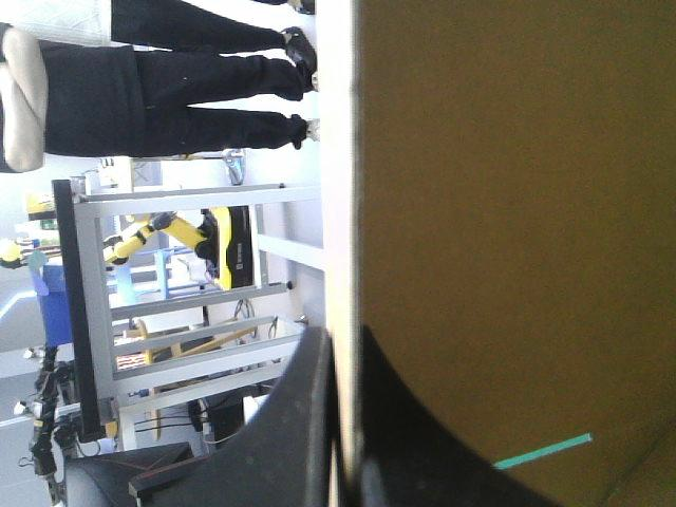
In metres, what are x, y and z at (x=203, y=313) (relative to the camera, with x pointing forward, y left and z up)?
(3.854, 0.960, -0.632)

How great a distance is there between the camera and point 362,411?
0.081m

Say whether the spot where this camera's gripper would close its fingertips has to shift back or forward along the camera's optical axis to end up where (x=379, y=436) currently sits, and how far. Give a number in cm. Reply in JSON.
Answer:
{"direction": "back", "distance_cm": 4.6}

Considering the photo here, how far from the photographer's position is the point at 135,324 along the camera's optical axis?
141.43 inches

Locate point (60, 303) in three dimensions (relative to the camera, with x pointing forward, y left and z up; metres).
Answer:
(1.735, 0.898, -0.251)

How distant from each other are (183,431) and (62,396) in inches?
22.09

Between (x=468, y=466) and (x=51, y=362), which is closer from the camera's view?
(x=468, y=466)

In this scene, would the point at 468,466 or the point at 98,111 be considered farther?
the point at 98,111

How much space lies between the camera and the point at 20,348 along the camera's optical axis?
170.02 inches

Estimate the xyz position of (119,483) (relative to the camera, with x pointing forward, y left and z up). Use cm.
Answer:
(135.6, 54.9, -65.8)

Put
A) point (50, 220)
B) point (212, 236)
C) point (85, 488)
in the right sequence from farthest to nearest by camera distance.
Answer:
point (212, 236) → point (50, 220) → point (85, 488)

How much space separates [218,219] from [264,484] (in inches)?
124.02

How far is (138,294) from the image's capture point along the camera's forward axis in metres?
4.082

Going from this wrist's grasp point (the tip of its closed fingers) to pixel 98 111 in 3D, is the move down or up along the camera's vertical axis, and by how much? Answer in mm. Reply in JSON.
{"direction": "up", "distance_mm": 354}

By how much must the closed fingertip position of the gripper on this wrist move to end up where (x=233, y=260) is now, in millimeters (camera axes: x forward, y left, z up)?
(2960, 590, -163)

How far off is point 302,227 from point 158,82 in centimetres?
107.1

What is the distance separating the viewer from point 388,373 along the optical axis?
93 mm

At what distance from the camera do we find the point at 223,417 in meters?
2.073

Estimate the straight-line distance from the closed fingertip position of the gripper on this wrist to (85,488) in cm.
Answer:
155.3

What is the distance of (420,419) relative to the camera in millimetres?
79

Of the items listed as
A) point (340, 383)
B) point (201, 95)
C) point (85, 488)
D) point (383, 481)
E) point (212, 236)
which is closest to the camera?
point (383, 481)

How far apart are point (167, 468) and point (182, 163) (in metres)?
2.704

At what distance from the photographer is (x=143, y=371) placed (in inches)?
65.74

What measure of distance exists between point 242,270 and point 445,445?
10.200ft

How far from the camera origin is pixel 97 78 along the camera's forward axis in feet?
4.758

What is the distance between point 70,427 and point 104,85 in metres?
1.079

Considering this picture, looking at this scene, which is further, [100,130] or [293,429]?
[100,130]
